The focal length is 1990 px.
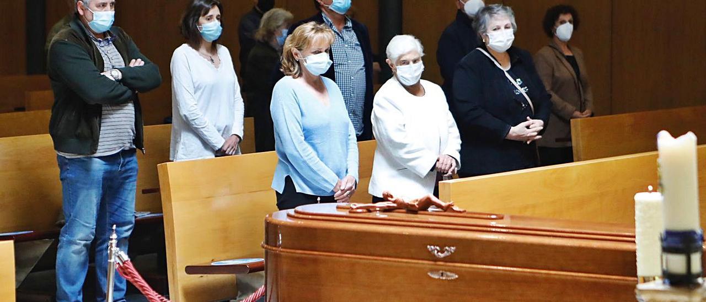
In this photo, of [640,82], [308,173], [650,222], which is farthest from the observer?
[640,82]

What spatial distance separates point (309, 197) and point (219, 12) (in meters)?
2.35

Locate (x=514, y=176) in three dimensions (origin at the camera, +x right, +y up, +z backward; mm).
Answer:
(601, -93, -7402)

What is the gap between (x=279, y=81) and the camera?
797cm

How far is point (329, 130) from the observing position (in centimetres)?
797

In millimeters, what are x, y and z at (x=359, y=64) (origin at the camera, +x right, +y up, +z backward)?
(34, 434, -9930)

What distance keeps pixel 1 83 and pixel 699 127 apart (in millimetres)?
7606

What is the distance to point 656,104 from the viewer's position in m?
15.3

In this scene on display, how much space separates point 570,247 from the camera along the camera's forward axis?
4.24 metres

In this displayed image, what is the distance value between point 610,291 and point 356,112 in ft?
18.9

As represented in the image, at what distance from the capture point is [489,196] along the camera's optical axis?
723 centimetres

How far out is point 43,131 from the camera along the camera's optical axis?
41.1ft

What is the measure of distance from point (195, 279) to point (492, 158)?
1.57m

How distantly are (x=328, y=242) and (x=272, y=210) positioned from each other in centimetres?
415

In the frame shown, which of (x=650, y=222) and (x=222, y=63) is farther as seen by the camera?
(x=222, y=63)

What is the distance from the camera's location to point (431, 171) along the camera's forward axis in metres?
8.23

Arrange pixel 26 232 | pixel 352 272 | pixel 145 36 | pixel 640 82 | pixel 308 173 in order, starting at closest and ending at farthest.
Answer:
pixel 352 272 < pixel 308 173 < pixel 26 232 < pixel 640 82 < pixel 145 36

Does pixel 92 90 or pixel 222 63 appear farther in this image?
pixel 222 63

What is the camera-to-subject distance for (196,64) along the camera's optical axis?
9625 mm

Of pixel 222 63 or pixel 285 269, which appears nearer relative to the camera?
pixel 285 269

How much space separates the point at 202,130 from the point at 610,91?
686 centimetres

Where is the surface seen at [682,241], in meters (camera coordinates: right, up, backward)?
(0.39, -0.11, -2.33)

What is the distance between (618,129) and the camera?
10.9 meters
